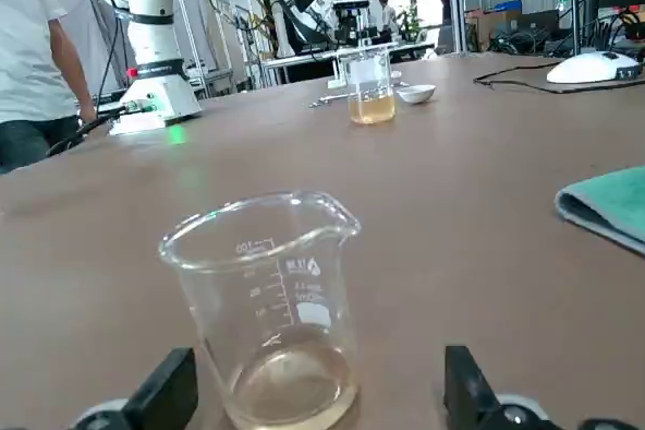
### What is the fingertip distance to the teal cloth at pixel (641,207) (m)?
About 0.195 m

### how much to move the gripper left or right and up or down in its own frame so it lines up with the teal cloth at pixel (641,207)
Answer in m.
Right: 0.171 m / up: 0.041 m

